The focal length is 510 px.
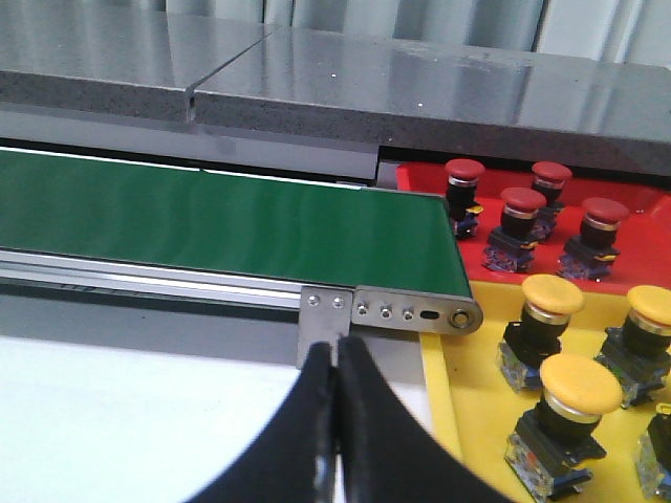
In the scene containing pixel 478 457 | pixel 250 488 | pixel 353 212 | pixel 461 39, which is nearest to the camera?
pixel 250 488

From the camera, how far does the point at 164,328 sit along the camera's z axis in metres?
0.378

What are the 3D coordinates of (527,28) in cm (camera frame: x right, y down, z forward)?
(43.6, -46.9, 115.9)

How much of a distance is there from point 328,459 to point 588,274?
0.444 meters

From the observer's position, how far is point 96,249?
0.332 metres

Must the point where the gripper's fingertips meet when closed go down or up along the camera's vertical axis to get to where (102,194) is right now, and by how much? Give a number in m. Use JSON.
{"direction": "up", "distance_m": 0.067}

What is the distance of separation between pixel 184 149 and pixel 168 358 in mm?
354

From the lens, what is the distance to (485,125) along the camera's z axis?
0.581 meters

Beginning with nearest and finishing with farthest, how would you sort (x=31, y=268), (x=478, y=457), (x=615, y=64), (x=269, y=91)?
(x=478, y=457)
(x=31, y=268)
(x=269, y=91)
(x=615, y=64)

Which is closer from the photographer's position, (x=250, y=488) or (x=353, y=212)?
(x=250, y=488)

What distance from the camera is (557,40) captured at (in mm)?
1149

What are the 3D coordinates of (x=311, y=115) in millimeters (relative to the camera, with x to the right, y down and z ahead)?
(-23, -141, 591)

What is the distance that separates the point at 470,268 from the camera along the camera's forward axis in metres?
0.484

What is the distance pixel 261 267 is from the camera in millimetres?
332

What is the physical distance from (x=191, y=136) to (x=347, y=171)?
0.639ft

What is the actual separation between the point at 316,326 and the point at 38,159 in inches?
11.55

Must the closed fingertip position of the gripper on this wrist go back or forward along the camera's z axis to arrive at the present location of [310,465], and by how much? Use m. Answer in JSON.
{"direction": "back", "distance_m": 0.048}

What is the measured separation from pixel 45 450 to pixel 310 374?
0.851 ft

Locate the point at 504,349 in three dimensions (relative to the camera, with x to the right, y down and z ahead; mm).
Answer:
(120, 76, 359)

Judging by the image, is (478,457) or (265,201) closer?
(478,457)

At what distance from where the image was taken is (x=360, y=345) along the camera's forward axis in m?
0.110

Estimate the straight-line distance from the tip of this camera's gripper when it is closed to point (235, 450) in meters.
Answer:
0.208

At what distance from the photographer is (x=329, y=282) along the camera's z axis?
32.5 cm

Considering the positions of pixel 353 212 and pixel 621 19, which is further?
pixel 621 19

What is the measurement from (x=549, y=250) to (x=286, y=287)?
0.322 meters

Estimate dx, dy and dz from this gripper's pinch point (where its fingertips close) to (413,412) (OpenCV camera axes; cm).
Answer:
(4.9, 7.9, 21.5)

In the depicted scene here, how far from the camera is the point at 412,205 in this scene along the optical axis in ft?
1.426
